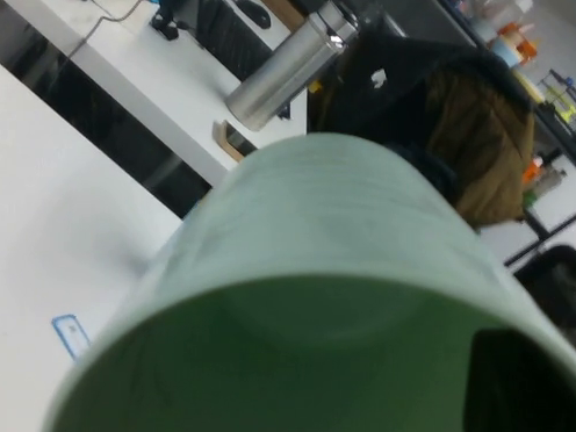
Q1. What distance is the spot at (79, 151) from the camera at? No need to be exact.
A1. About 0.7 metres

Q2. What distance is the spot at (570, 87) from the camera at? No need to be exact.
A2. About 2.7 metres

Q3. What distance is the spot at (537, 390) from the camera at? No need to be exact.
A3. About 0.1 metres

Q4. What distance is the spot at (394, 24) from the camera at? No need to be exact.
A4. About 2.6 metres

